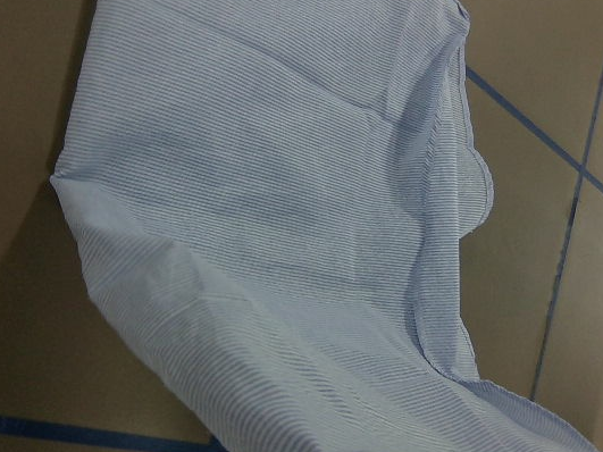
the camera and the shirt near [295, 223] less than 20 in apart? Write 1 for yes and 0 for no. 1
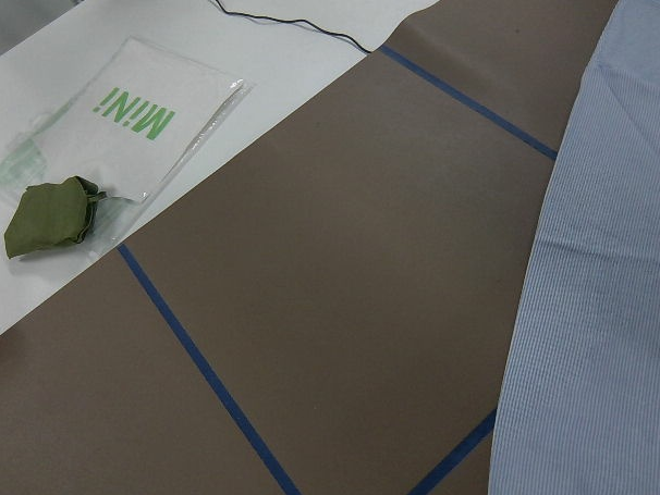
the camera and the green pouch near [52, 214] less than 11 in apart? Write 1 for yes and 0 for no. 0
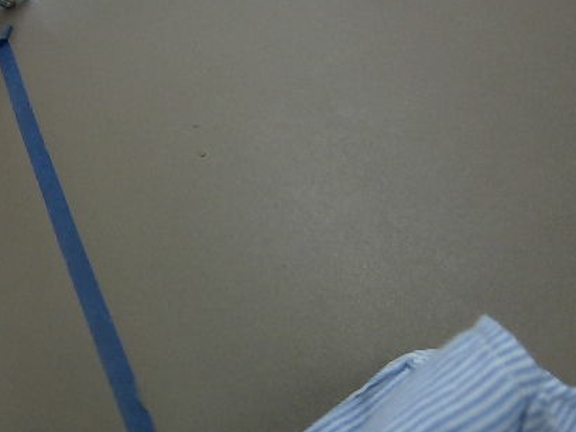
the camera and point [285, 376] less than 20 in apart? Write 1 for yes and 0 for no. 1
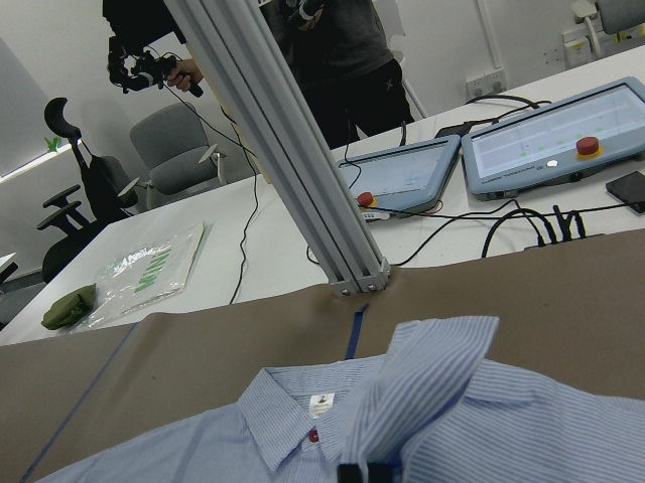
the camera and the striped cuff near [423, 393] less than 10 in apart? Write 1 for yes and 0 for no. 1
